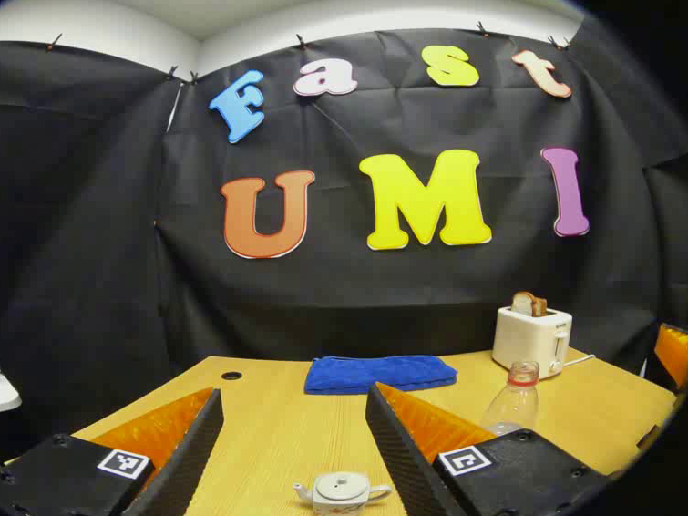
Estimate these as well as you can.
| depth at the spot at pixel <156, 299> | 31.3 inches |
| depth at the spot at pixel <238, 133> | 33.8 inches |
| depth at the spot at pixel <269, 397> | 20.1 inches |
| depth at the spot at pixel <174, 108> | 35.3 inches |
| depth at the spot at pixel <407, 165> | 29.7 inches |
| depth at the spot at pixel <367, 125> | 30.6 inches |
